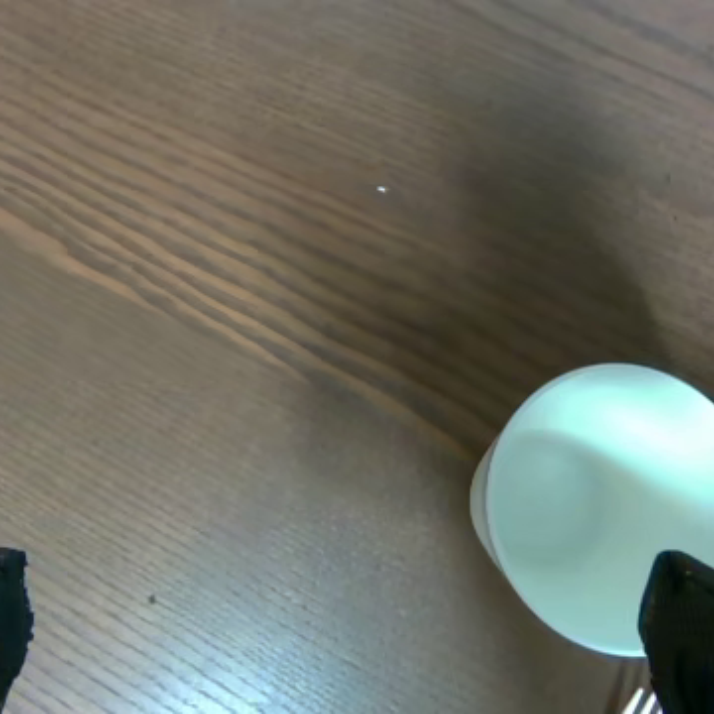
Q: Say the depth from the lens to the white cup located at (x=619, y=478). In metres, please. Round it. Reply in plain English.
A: That's 0.25 metres.
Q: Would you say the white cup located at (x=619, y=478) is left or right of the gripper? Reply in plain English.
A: Right.
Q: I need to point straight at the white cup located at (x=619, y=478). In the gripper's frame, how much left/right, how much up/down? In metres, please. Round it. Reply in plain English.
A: It's 0.11 metres to the right and 0.08 metres down.
